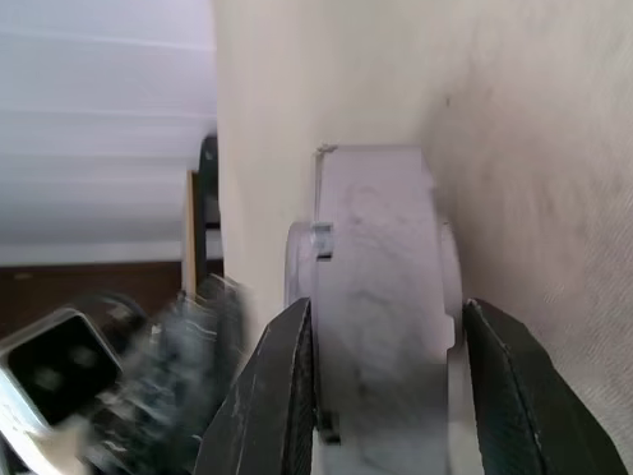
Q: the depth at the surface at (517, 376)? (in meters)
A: 0.073 m
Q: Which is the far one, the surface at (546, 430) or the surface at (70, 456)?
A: the surface at (70, 456)
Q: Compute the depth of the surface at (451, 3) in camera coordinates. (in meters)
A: 0.158 m
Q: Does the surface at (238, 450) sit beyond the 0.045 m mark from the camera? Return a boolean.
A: true
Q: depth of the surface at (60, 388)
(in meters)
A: 0.192 m
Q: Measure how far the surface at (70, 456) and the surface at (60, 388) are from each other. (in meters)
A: 0.025 m
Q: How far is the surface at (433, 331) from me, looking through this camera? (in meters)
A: 0.087 m
